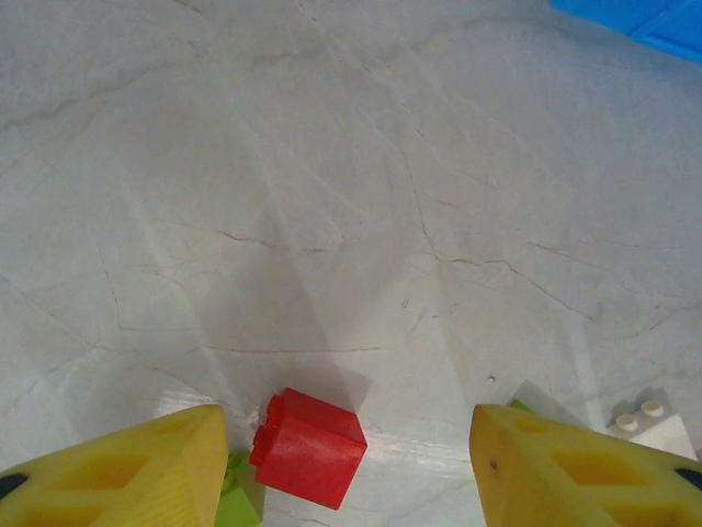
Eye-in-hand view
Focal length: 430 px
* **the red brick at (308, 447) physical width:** 4.8 cm
